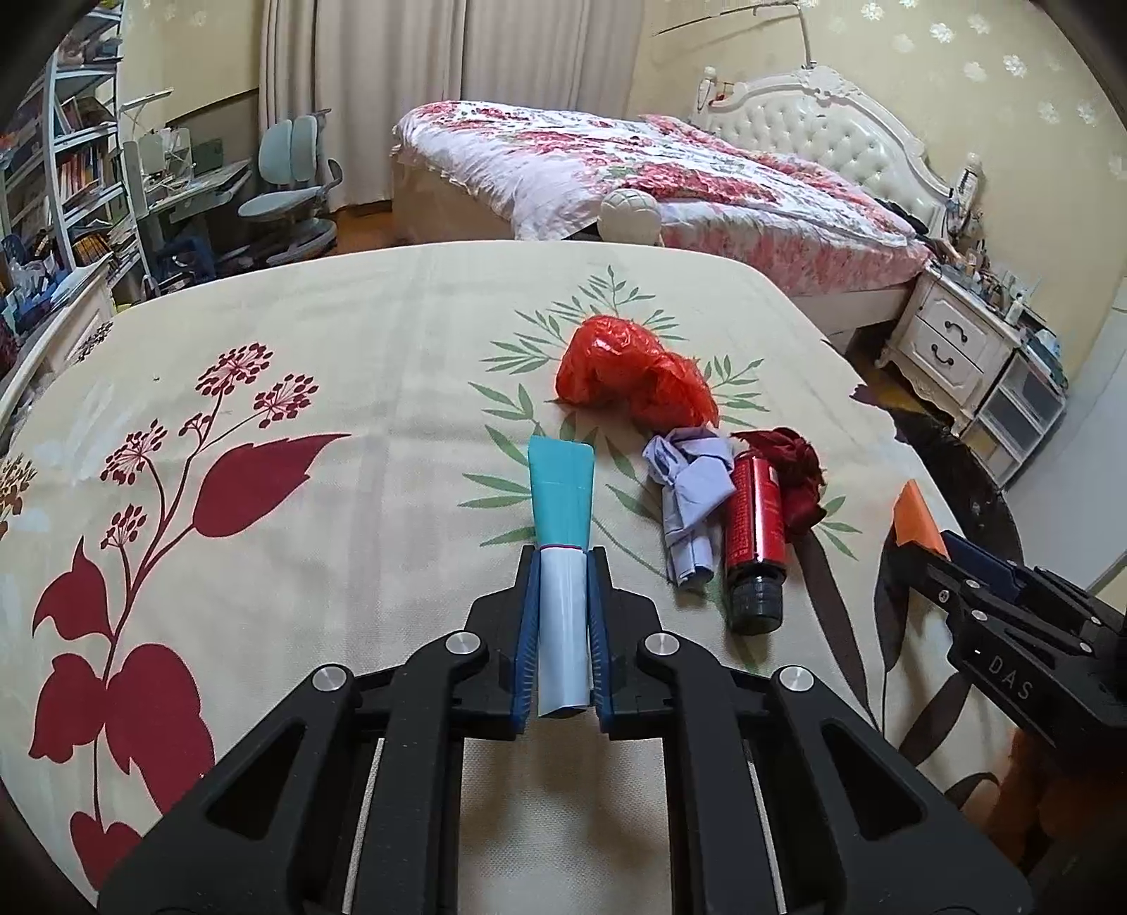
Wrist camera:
Left/right direction to push the dark red cloth at [792, 455] to the tube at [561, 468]: left.
The photo shows the dark red cloth at [792, 455], relative to the red bag at [612, 360], on the right.
